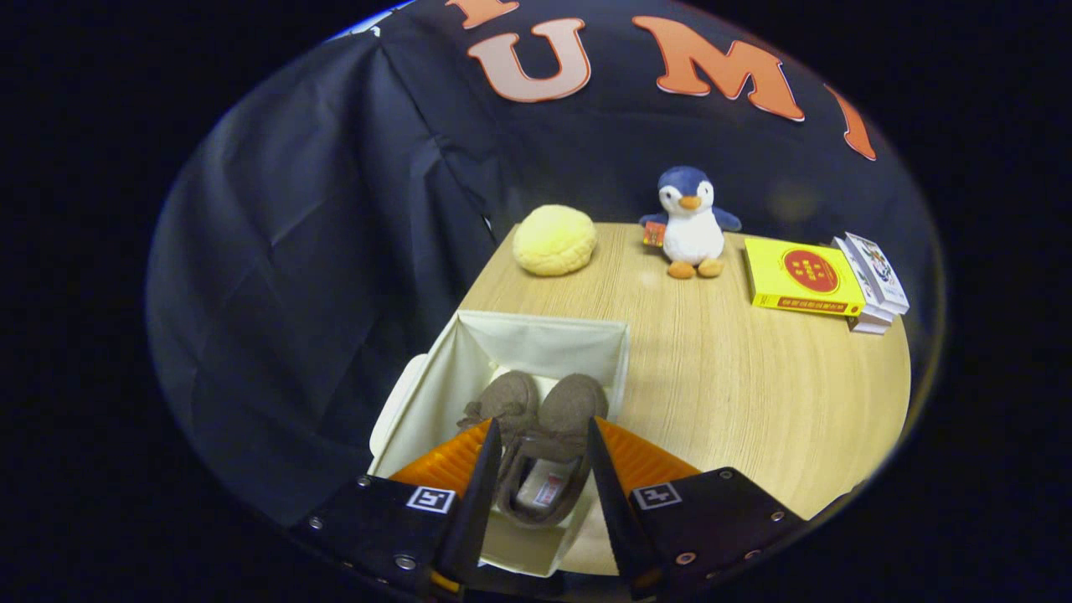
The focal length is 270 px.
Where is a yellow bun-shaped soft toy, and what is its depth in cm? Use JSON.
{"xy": [556, 231], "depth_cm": 47.9}
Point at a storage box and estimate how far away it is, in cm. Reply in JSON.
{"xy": [489, 344], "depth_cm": 32.4}
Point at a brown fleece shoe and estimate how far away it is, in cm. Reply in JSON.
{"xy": [507, 400], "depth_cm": 30.6}
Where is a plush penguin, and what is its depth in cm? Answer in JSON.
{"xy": [693, 239], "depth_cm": 42.4}
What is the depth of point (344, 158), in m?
0.451
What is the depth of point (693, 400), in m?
0.325
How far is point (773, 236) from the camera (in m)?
0.511
